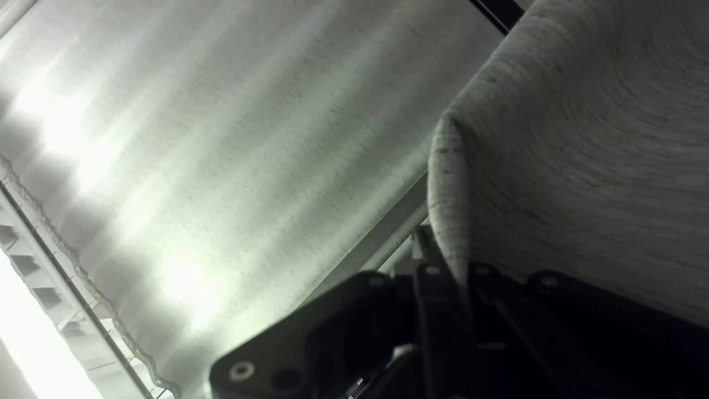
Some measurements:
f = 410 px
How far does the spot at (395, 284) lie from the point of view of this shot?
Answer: 12.5 centimeters or so.
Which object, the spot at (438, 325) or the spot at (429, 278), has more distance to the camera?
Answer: The spot at (429, 278), I'd say.
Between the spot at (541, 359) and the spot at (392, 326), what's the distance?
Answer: About 4.9 centimeters, straight-line.
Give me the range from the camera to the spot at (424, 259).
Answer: It's 13.8 centimeters away.
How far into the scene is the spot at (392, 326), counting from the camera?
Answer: I'd say 12.3 centimeters.
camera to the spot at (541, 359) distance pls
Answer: Somewhere near 8.2 centimeters.
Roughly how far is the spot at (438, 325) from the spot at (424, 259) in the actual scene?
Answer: Just about 4.6 centimeters.
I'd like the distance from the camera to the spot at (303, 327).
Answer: Depth: 10.0 centimeters.
